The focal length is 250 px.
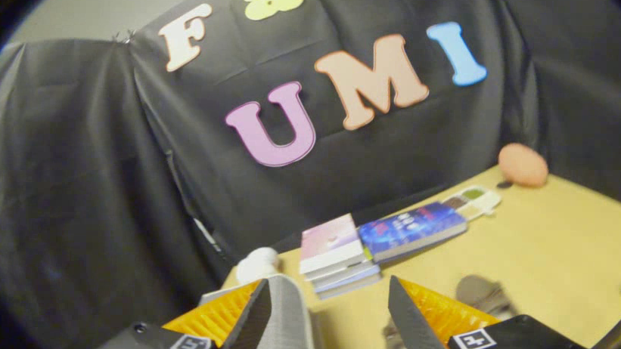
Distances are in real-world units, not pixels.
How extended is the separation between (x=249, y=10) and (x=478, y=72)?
36.82 inches

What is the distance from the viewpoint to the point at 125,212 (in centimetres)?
64.0

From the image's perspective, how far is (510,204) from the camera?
0.538 m

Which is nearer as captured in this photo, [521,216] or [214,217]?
[521,216]

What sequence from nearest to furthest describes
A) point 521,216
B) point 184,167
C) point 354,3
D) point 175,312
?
point 521,216
point 175,312
point 354,3
point 184,167

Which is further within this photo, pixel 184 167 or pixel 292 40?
pixel 184 167

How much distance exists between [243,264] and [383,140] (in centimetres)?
67.9

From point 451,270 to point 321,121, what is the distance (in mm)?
684

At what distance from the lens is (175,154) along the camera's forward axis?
924 mm

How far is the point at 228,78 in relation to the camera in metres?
0.849

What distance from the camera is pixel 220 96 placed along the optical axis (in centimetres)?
87.1

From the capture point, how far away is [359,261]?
1.741ft

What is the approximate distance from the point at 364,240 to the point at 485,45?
97.4 cm

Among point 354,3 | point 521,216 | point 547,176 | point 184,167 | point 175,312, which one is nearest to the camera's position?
point 521,216

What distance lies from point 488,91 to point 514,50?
286mm

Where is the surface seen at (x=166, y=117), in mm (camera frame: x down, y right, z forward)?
(-276, -603, 888)

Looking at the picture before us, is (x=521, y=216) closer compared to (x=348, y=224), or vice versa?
(x=521, y=216)

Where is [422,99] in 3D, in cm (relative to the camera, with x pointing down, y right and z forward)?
(-32.1, 40.0, 80.1)

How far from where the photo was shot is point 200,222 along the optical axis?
98.2cm

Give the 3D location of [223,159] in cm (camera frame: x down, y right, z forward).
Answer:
(-6.9, -34.7, 94.5)

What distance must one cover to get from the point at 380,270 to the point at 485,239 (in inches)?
10.99

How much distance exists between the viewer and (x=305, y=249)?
2.148 ft

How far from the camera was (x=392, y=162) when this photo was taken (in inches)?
34.92
